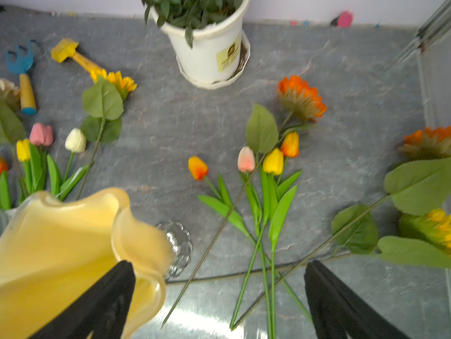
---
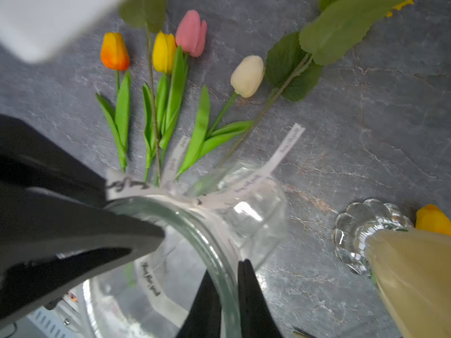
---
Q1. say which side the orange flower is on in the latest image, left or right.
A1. left

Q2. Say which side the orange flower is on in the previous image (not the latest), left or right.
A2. right

